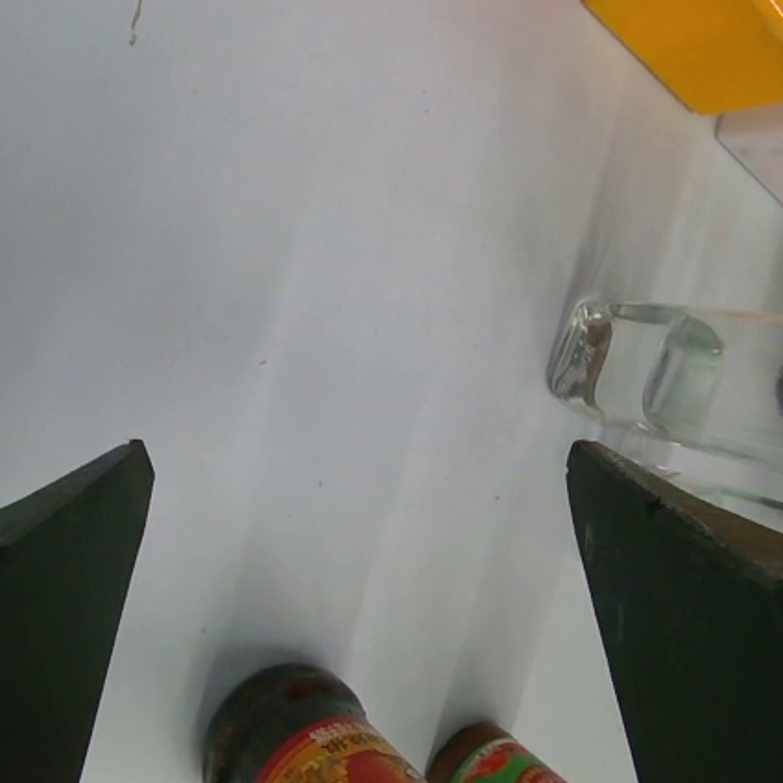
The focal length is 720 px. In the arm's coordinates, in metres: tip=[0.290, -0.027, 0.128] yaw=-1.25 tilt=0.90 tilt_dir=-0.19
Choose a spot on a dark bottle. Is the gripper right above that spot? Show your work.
Dark bottle: pixel (294, 746)
Where the gripper would land: (180, 390)
Error right in the picture ≈ 0.022 m
Error up in the picture ≈ -0.119 m
Picture right, in the arm's axes = (cos(yaw), sin(yaw)) = (cos(-1.25), sin(-1.25)) = (0.315, -0.949)
Picture up, in the arm's axes = (-sin(yaw), cos(yaw)) = (0.949, 0.315)
Move = error right × picture right + error up × picture up = 0.022 × (0.315, -0.949) + (-0.119) × (0.949, 0.315) = (-0.106, -0.058) m
Target = tip + move = (0.290, -0.027) + (-0.106, -0.058) = (0.184, -0.085) m
Distance to move = √((-0.106)² + (-0.058)²) = 0.121 m
Lined up (within 0.02 m)? 0.121 ≥ 0.02, so no
